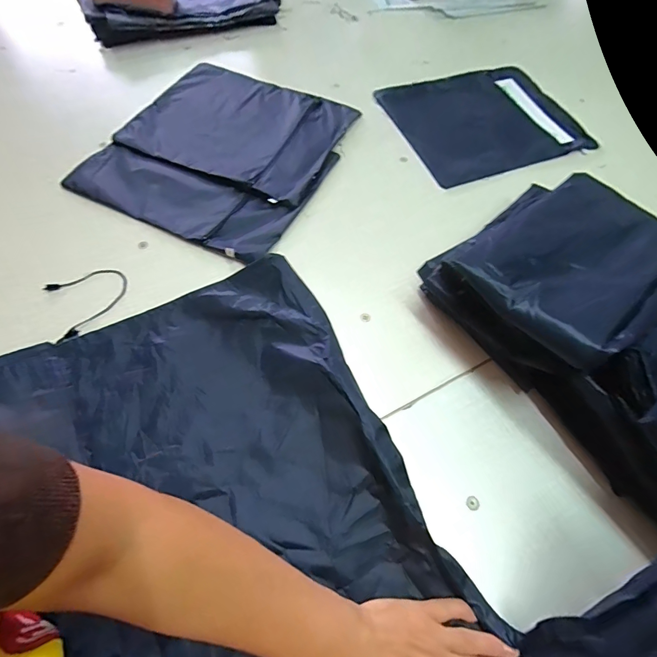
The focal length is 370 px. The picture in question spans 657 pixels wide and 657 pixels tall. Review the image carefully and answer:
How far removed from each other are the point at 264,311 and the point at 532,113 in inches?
26.76

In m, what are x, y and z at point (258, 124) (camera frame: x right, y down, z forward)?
(-0.125, -0.360, 0.656)

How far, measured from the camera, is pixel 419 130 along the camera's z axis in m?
0.677

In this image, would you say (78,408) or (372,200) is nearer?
(78,408)

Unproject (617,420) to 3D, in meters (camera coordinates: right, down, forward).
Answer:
(0.294, 0.094, 0.377)

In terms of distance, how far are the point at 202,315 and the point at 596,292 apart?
442mm

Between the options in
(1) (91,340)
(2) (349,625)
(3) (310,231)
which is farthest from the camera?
(3) (310,231)

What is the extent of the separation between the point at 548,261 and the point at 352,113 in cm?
47.2

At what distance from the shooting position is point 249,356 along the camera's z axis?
44.1 cm

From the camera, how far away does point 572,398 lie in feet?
1.334

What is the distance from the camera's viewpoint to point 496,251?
41.4 centimetres

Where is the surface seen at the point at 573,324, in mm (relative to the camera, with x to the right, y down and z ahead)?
(240, -4, 363)

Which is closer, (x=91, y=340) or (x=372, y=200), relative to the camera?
(x=91, y=340)

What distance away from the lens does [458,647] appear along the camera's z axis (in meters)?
0.314

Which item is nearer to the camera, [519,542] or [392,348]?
[519,542]

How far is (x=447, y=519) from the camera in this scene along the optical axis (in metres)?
0.380

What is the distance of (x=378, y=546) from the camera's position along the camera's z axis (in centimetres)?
35.9

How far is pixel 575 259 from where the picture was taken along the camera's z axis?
41.2 cm

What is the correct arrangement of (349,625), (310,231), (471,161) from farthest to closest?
(471,161) > (310,231) > (349,625)

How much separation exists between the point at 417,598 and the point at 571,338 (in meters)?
0.284

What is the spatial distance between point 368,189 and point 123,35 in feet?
1.991

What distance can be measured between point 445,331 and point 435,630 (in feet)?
1.019

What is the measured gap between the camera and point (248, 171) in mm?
591
